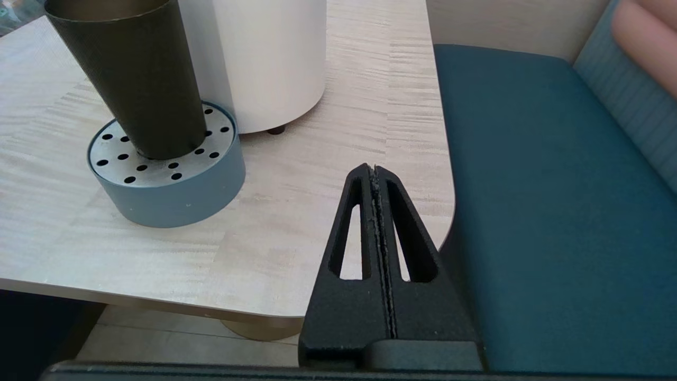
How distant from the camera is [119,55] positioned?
0.204 metres

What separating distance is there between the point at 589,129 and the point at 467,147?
0.361 metres

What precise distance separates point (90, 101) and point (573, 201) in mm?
889

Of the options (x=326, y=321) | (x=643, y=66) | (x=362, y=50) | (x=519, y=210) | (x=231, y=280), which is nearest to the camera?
(x=326, y=321)

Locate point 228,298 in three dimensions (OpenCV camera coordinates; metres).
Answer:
(-0.080, 0.077, 0.246)

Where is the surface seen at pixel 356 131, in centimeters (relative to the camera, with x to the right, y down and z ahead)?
(2.0, -6.9, 38.5)

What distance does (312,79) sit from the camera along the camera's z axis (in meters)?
0.366

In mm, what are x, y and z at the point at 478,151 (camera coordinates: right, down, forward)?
(347, -102, 838)

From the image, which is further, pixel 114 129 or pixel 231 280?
pixel 114 129

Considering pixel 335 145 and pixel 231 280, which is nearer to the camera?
pixel 231 280

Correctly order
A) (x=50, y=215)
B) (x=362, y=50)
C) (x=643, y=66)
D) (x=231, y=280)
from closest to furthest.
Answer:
(x=231, y=280)
(x=50, y=215)
(x=362, y=50)
(x=643, y=66)

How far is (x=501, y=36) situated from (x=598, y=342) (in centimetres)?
114.7

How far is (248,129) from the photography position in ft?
1.150

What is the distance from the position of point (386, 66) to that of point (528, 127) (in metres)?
0.600

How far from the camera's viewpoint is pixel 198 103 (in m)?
0.278

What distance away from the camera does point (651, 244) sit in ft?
2.176

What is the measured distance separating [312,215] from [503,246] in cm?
50.0

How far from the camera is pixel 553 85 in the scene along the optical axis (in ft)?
3.426

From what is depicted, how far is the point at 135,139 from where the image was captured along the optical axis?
259mm

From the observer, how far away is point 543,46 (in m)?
1.298

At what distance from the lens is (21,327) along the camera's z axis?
761mm

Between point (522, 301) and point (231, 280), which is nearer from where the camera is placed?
point (231, 280)

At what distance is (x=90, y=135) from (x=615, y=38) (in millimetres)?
1331
